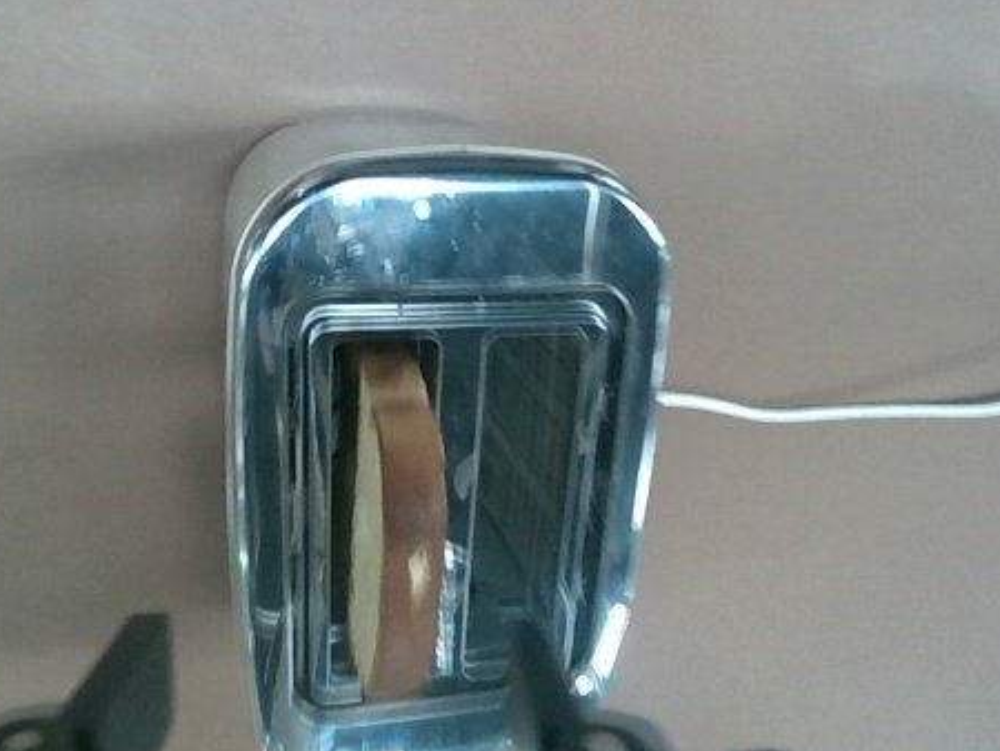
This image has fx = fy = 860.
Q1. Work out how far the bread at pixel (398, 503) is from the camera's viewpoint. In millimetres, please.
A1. About 253 millimetres.

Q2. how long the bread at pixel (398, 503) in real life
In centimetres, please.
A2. About 11.3 centimetres.

